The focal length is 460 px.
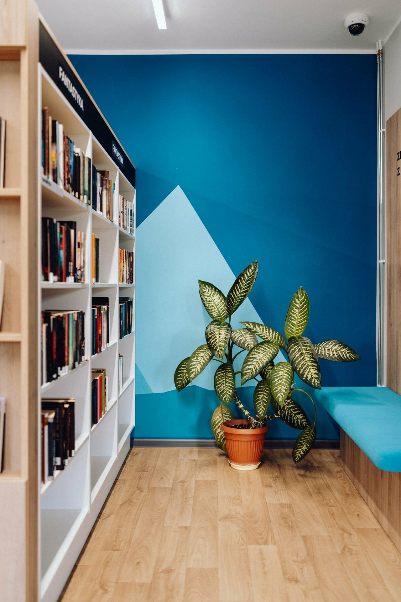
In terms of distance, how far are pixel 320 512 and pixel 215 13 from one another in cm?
317

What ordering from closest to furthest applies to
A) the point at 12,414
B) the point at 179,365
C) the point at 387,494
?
the point at 12,414 < the point at 387,494 < the point at 179,365

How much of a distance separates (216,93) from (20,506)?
316 centimetres

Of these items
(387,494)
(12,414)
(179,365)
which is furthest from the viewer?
(179,365)

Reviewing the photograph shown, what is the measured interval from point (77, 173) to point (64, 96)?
324 mm

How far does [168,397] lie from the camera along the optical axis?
3.63 m

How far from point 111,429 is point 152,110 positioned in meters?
2.39

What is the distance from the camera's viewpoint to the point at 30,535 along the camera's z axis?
156 centimetres

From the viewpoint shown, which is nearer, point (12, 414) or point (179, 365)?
point (12, 414)

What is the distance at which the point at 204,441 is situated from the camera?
3598mm

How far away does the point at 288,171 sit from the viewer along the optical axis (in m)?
3.59

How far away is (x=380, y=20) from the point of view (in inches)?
124

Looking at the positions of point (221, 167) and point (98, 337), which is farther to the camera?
point (221, 167)

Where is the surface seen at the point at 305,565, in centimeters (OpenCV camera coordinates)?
(47, 117, 205)

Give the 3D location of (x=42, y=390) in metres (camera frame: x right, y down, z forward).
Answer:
(-0.57, 0.33, 1.68)

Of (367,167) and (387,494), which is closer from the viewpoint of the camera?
(387,494)

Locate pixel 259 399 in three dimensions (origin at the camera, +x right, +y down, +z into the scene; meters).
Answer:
(0.39, 0.64, 3.02)

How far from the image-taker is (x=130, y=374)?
3.60 m

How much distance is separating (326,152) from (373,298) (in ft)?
3.87

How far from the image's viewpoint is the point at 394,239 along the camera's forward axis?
330cm

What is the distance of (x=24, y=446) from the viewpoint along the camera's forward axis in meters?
1.55

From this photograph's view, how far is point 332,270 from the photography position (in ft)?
11.7

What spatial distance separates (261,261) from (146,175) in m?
1.12
